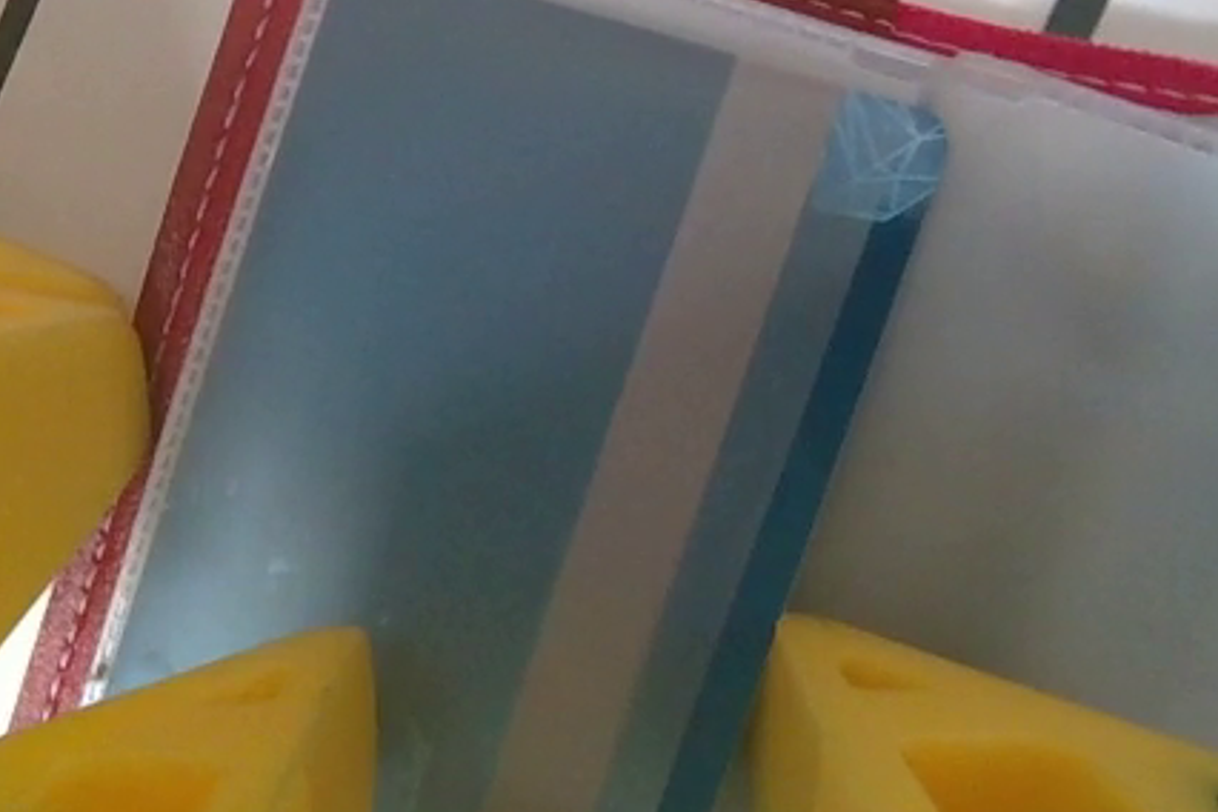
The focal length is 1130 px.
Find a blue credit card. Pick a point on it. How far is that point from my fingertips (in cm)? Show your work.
Where the fingertips would meet: pixel (556, 683), depth ≈ 9.3 cm
Blue credit card: pixel (567, 281), depth ≈ 9.6 cm
Ahead = object depth - fingertip depth = 9.6 - 9.3 = 0.3 cm
Right of the fingertips ≈ 0.1 cm
Down from the fingertips ≈ -3.3 cm
Distance = √(ahead² + right² + down²) = √(0.3² + 0.1² + (-3.3)²) = 3.3 cm
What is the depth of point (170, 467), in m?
0.11
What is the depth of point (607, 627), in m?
0.09
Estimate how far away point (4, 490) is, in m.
0.09
